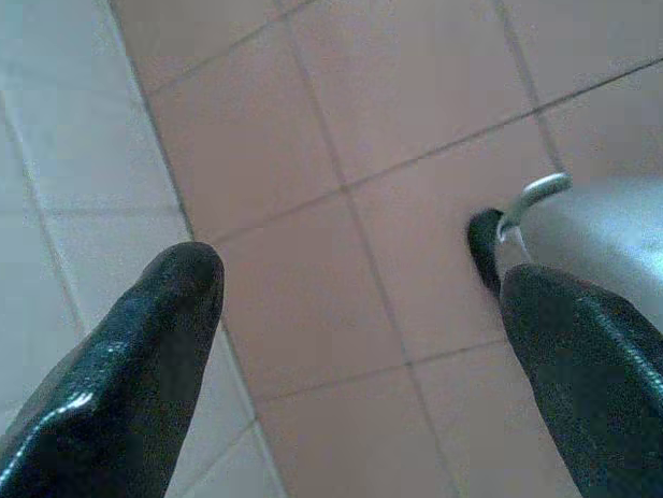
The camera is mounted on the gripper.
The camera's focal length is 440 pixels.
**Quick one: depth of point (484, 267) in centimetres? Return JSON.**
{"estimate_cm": 62.6}

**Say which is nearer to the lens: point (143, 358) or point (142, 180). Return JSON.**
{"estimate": "point (143, 358)"}

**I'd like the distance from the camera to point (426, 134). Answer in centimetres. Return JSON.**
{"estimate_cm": 64.0}

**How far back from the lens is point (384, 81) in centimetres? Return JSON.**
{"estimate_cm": 64.9}

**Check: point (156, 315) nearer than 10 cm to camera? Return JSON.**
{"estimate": true}

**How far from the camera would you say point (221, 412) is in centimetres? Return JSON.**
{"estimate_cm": 71.2}

